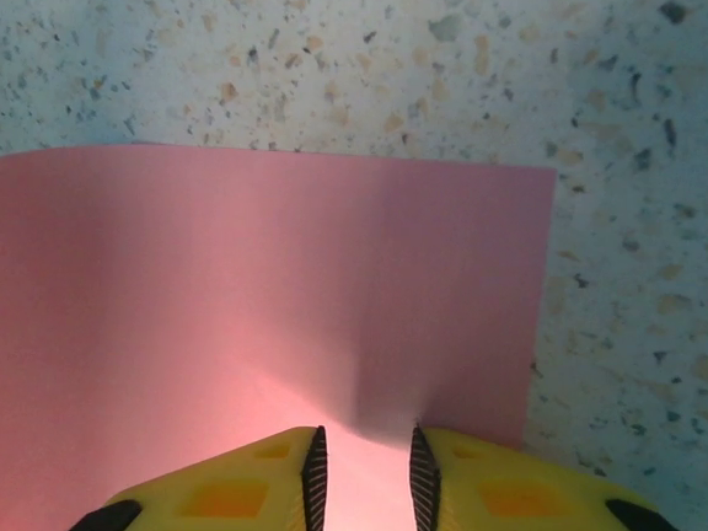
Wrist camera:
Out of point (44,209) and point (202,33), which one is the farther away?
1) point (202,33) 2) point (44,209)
2
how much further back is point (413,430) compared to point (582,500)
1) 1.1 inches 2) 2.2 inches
1
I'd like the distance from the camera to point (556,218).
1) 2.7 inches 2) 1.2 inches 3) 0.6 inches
1
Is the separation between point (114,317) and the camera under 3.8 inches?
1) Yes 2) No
2
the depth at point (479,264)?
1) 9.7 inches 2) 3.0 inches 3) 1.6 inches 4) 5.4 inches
2
